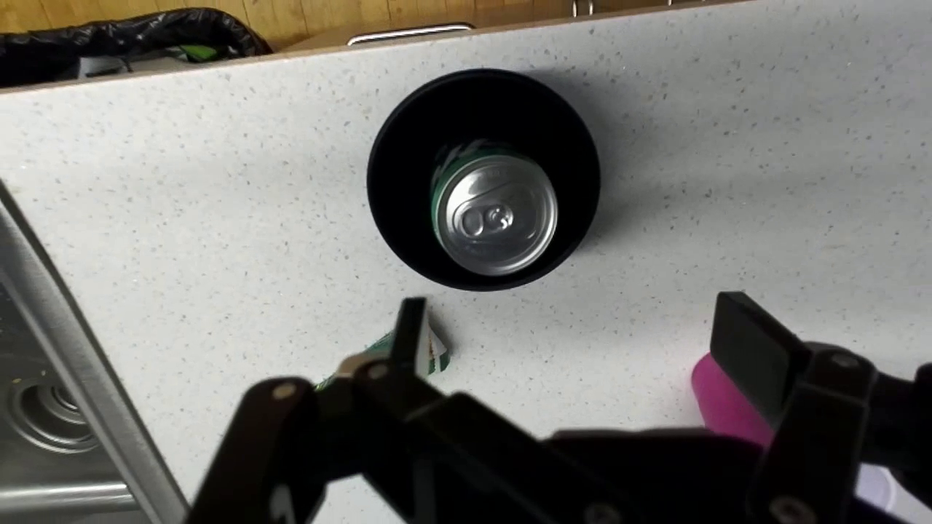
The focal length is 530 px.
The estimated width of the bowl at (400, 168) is 12.5 cm.
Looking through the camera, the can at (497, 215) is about 24.2 cm away.
